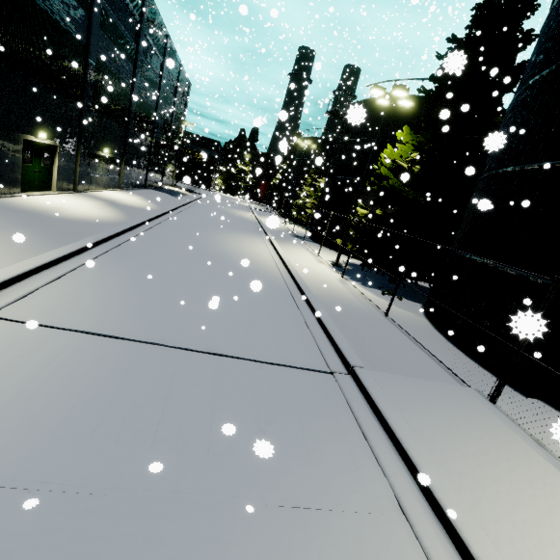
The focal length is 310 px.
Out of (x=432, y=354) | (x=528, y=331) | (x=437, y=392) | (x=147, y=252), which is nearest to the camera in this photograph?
(x=528, y=331)

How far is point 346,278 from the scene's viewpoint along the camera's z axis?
16765 mm

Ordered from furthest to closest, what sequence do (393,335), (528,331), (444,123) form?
(444,123) > (393,335) > (528,331)

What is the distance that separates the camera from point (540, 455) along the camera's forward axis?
5.44m

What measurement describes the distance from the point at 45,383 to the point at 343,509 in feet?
14.1

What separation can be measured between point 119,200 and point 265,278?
15.1 metres

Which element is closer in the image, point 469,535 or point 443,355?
point 469,535

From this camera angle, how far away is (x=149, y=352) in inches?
222

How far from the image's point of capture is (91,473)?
3270 mm

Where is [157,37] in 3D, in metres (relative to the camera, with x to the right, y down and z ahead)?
(-11.18, -22.19, 28.36)

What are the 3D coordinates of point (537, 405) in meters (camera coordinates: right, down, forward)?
(6.19, 3.02, 7.43)

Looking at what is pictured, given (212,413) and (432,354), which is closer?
(212,413)

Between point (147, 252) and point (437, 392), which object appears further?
point (147, 252)

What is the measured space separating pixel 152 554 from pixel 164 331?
421 cm

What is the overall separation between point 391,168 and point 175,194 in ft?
94.5

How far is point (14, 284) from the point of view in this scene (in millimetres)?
6500

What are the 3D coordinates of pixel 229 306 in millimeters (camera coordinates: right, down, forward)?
(-1424, 771, 8755)

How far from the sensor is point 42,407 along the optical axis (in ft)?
12.8

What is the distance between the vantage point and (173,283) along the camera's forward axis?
366 inches

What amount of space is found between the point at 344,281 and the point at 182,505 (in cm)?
1341

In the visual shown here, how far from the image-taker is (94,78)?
748 inches

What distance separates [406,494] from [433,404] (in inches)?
99.1

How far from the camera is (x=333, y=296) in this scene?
42.0ft
